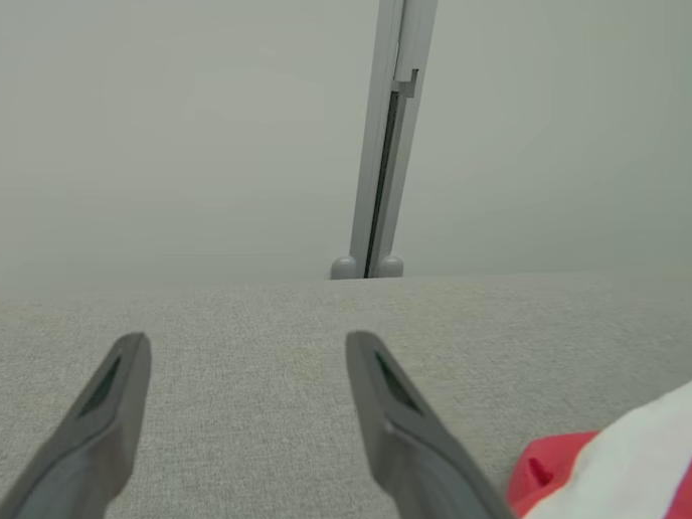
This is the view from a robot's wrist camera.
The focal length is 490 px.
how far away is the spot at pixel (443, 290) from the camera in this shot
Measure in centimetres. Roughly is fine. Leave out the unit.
43
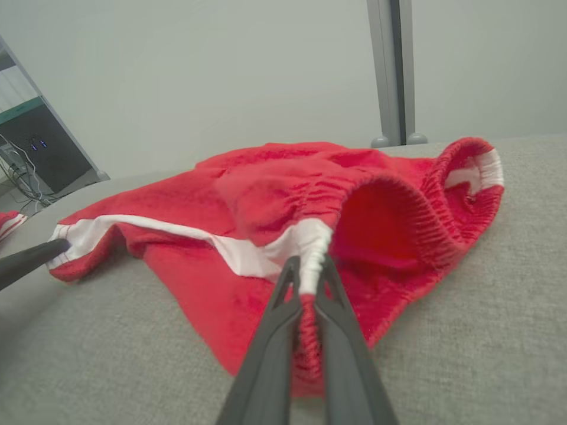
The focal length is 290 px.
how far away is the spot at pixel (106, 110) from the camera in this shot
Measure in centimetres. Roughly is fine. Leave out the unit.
88
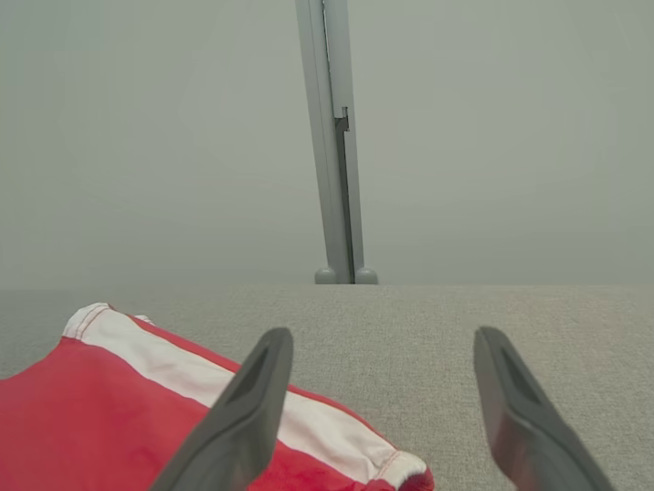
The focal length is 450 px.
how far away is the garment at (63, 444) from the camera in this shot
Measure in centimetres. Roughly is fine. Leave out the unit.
25
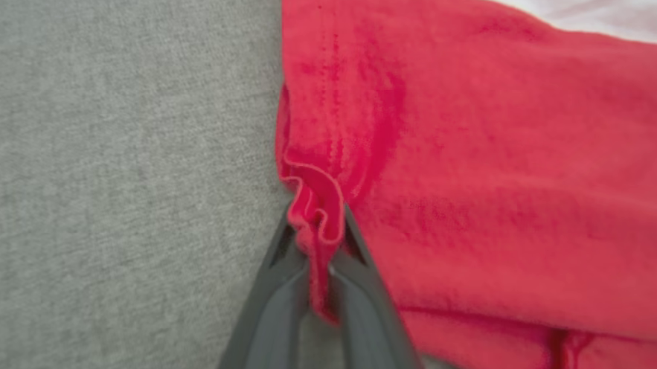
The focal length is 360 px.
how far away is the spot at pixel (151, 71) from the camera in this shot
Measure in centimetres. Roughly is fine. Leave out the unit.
12
